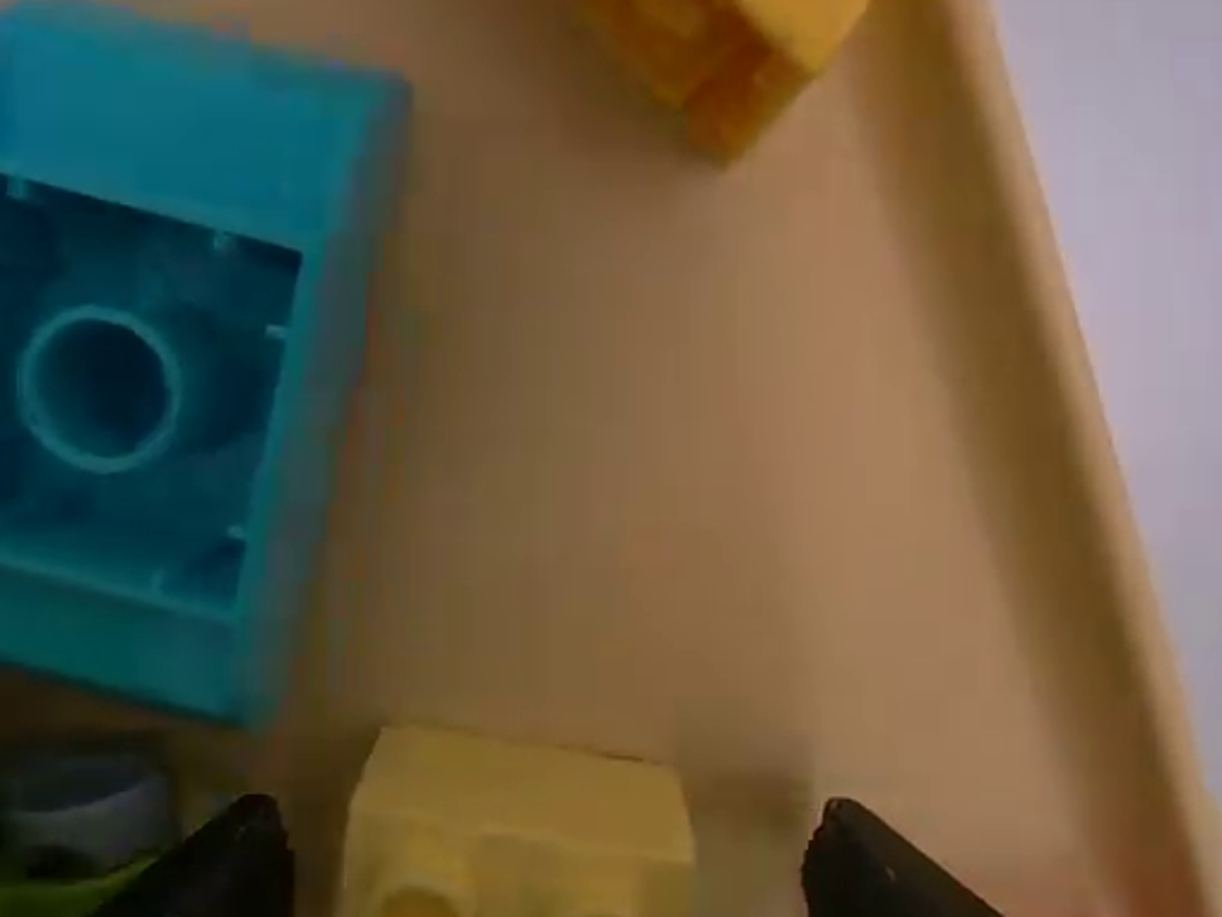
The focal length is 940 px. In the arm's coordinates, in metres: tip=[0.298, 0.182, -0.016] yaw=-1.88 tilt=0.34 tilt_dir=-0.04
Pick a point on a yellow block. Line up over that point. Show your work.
Yellow block: pixel (513, 898)
Going straight down, the gripper lands at: (545, 853)
Offset right in the picture ≈ -0.003 m
Offset up in the picture ≈ 0.001 m
Picture right, in the arm's axes = (cos(yaw), sin(yaw)) = (cos(-1.88), sin(-1.88)) = (-0.304, -0.953)
Picture up, in the arm's axes = (-sin(yaw), cos(yaw)) = (0.953, -0.304)
Move = offset right × picture right + offset up × picture up = -0.003 × (-0.304, -0.953) + 0.001 × (0.953, -0.304) = (0.002, 0.003) m
Target = tip + move = (0.298, 0.182) + (0.002, 0.003) = (0.300, 0.185) m
Length of the move = √(0.002² + 0.003²) = 0.004 m
Lined up already (within 0.02 m)? 0.004 < 0.02, so yes
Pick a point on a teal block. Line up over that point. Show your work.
Teal block: pixel (99, 383)
Going straight down, the gripper lands at: (545, 853)
Offset right in the picture ≈ -0.036 m
Offset up in the picture ≈ 0.047 m
Picture right, in the arm's axes = (cos(yaw), sin(yaw)) = (cos(-1.88), sin(-1.88)) = (-0.304, -0.953)
Picture up, in the arm's axes = (-sin(yaw), cos(yaw)) = (0.953, -0.304)
Move = offset right × picture right + offset up × picture up = -0.036 × (-0.304, -0.953) + 0.047 × (0.953, -0.304) = (0.056, 0.020) m
Target = tip + move = (0.298, 0.182) + (0.056, 0.020) = (0.354, 0.202) m
Length of the move = √(0.056² + 0.020²) = 0.059 m
Lined up already (within 0.02 m)? 0.059 ≥ 0.02, so no
